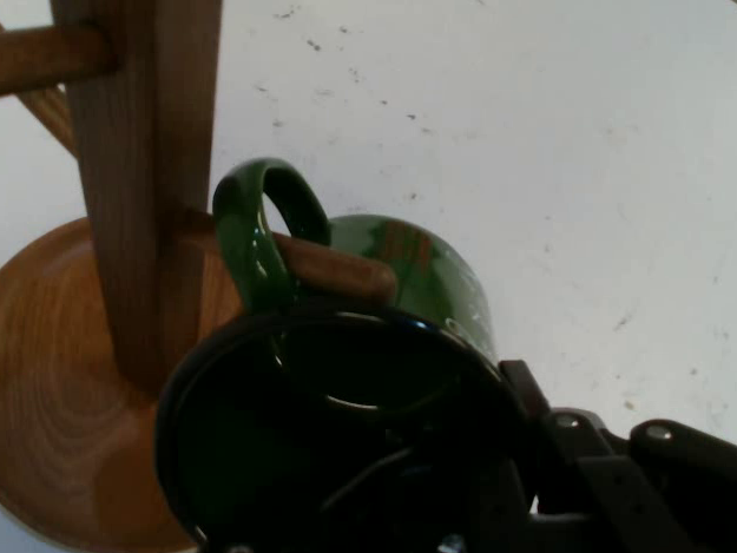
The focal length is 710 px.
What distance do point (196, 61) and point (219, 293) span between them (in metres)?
0.20

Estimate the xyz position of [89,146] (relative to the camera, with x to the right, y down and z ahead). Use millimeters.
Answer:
(-60, -28, 156)

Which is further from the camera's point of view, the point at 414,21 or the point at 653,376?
the point at 414,21

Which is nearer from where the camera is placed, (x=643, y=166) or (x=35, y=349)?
(x=35, y=349)

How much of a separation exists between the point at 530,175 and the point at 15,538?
0.31m

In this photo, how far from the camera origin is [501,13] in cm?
47.8

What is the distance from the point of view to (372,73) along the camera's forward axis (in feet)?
1.39

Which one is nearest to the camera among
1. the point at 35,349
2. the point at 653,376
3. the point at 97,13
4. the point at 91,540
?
the point at 97,13

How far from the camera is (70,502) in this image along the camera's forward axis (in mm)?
269

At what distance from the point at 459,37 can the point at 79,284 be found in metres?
0.28

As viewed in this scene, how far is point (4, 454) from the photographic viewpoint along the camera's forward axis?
0.884ft

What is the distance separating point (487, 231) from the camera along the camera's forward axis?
15.22 inches

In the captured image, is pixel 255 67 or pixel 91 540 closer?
pixel 91 540

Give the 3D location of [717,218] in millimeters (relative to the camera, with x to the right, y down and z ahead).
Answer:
(209, -35, 432)

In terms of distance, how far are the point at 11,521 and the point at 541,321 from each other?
0.25 metres

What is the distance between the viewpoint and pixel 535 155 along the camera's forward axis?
1.385 feet

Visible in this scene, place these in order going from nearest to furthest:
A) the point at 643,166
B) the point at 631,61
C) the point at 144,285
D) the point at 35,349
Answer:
the point at 144,285 < the point at 35,349 < the point at 643,166 < the point at 631,61

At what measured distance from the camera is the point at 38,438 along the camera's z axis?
0.903ft

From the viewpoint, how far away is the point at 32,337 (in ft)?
0.95

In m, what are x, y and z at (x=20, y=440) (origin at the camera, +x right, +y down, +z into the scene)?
(-0.132, 0.062, 0.273)

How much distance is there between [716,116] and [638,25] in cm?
8.7

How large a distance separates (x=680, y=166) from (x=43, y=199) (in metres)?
0.36

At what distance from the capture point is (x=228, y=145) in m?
0.37
